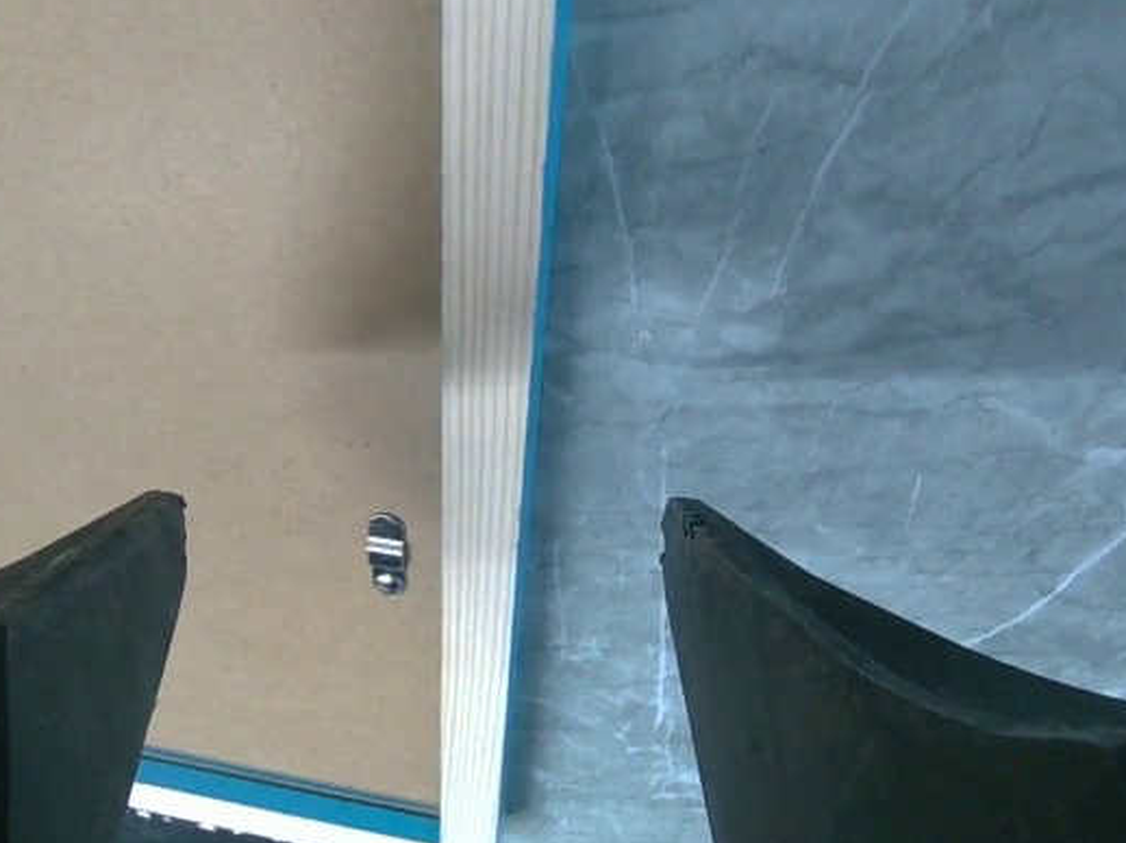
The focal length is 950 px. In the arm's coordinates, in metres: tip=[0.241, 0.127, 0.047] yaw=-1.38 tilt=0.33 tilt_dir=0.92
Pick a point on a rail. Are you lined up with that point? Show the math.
Rail: pixel (490, 205)
Going straight down, the gripper lands at: (460, 411)
Offset right in the picture ~ 0.005 m
Offset up in the picture ~ 0.040 m
Picture right, in the arm's axes = (cos(yaw), sin(yaw)) = (cos(-1.38), sin(-1.38)) = (0.190, -0.982)
Picture up, in the arm's axes = (-sin(yaw), cos(yaw)) = (0.982, 0.190)
Move = offset right * picture right + offset up * picture up = 0.005 * (0.190, -0.982) + 0.040 * (0.982, 0.190) = (0.040, 0.003) m
Goal = tip + move = (0.241, 0.127) + (0.040, 0.003) = (0.281, 0.130) m
Length of the move = sqrt(0.040**2 + 0.003**2) = 0.040 m
Lined up (within 0.02 m)? 0.040 >= 0.02, so no
